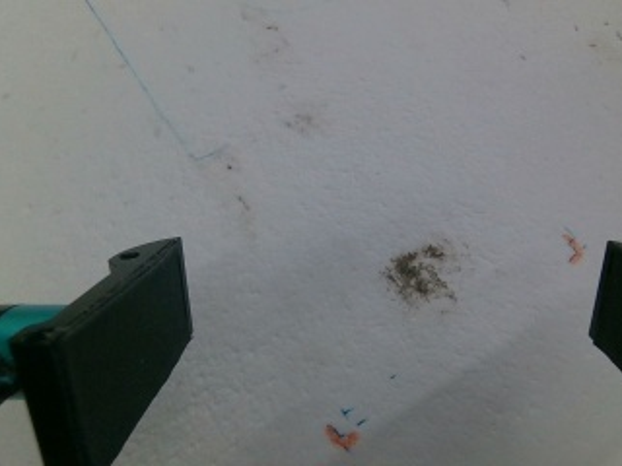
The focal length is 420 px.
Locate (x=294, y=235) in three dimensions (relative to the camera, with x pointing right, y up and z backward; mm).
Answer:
(-5, -1, -142)

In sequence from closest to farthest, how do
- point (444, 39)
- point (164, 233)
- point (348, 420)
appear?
point (348, 420) → point (164, 233) → point (444, 39)

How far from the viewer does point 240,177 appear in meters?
0.152

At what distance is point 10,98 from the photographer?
0.169 m

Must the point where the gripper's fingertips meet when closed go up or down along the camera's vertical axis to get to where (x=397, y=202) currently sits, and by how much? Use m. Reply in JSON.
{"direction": "up", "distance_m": 0.018}

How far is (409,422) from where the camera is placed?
115mm

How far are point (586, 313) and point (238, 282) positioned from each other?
11.2 centimetres

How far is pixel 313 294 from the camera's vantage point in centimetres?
13.2

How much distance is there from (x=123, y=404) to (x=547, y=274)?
0.126 m

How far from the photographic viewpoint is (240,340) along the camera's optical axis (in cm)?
12.7

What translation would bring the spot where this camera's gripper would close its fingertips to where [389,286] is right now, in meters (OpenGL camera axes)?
(0.006, -0.010, -0.021)

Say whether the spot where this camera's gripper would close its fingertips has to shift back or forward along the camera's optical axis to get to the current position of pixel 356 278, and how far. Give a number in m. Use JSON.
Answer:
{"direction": "forward", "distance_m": 0.022}

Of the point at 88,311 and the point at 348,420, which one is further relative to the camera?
the point at 348,420

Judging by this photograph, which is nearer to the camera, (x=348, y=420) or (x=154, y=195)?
(x=348, y=420)

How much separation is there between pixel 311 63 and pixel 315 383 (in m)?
0.128

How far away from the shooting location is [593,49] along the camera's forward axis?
0.600 ft

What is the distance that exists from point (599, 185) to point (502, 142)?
1.55 inches

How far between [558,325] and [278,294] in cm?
8.9

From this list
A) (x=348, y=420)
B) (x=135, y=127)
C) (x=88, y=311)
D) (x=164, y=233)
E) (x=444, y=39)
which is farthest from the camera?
(x=444, y=39)

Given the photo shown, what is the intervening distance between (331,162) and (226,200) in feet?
0.131

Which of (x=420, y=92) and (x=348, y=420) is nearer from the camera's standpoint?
(x=348, y=420)

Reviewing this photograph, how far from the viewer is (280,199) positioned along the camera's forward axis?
148 millimetres

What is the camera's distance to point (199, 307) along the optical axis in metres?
0.131

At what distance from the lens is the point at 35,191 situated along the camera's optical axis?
5.93 inches

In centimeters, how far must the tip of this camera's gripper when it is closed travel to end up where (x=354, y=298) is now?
2.4

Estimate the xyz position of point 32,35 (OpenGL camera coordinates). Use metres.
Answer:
(-0.115, 0.082, -0.185)

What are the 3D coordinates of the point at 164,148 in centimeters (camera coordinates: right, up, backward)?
(-5.3, 3.1, -15.8)
